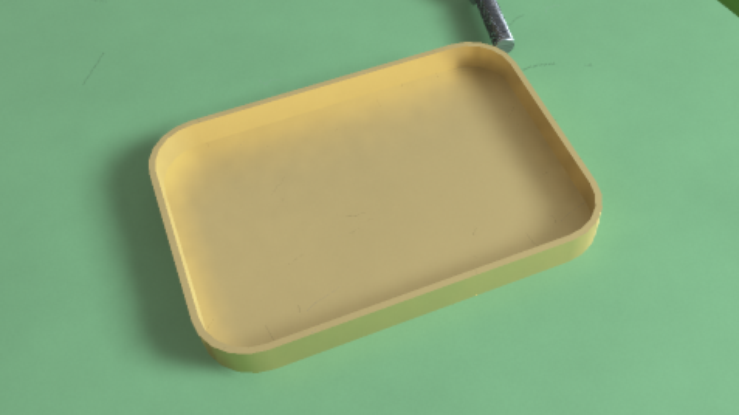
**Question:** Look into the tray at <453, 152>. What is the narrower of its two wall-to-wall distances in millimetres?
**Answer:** around 91 mm

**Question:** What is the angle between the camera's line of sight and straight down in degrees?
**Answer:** around 38 deg

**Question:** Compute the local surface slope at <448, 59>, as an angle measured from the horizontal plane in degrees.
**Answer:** around 89 deg

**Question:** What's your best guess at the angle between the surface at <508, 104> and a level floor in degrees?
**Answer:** around 1 deg

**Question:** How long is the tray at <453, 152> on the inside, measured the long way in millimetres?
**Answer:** around 128 mm

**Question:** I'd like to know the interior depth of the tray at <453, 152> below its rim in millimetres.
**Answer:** around 10 mm

